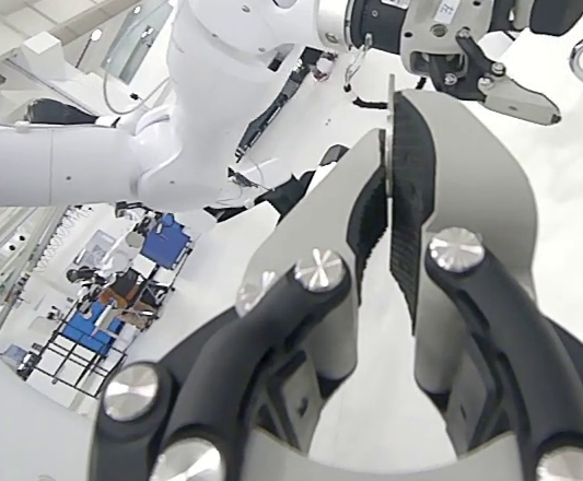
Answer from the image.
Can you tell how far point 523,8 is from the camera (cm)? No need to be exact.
Roughly 33 centimeters.
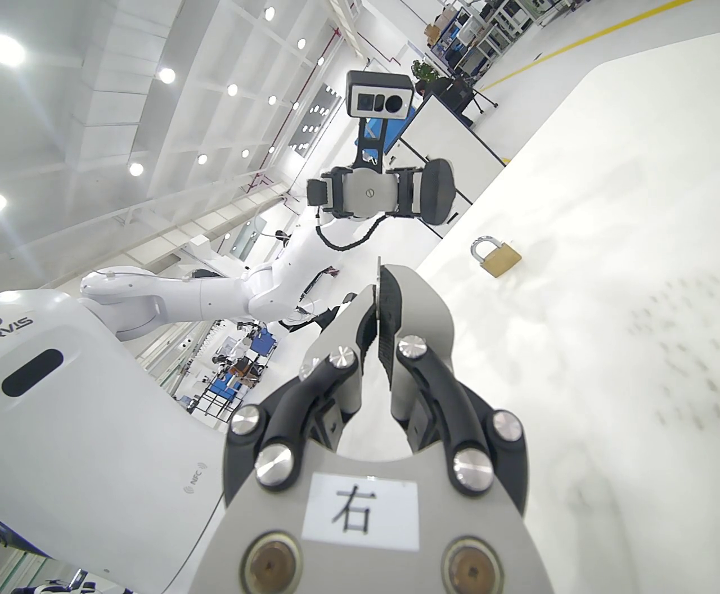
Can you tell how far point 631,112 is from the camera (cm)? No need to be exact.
Roughly 31 centimeters.
